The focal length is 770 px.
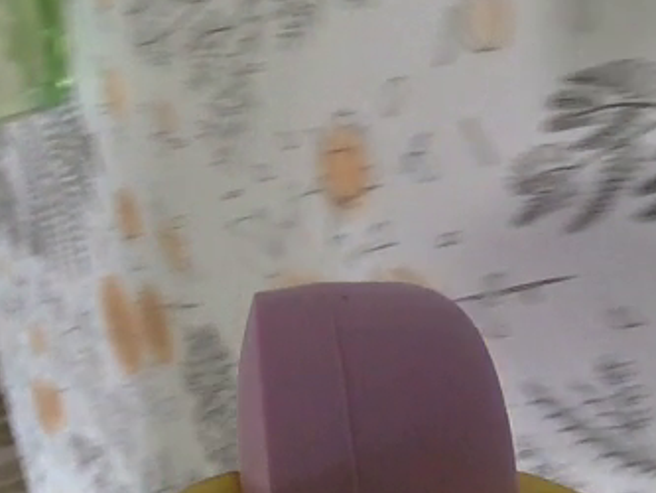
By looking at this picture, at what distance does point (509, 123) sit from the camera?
116mm

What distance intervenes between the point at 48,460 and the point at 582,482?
47.2cm

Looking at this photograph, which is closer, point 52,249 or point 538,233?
point 538,233

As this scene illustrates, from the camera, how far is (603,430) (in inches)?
4.49

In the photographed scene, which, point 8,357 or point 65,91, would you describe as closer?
point 65,91

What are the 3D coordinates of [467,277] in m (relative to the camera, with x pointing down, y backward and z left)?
(0.005, -0.132, -0.024)

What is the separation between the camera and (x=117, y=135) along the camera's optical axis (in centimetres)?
26.5

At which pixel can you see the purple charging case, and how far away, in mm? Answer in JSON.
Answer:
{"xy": [371, 470], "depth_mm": 71}

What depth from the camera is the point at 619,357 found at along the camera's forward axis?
4.27 inches

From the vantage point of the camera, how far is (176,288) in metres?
0.250

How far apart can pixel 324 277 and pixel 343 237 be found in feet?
0.047

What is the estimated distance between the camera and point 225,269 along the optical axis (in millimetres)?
214

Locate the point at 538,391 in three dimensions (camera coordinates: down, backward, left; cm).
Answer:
(2.3, -12.3, -3.4)

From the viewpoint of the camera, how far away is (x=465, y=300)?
0.438 ft

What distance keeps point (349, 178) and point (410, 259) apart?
0.022 meters

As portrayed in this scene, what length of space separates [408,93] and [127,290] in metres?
0.189

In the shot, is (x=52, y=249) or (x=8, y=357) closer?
(x=52, y=249)

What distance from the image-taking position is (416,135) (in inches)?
5.29
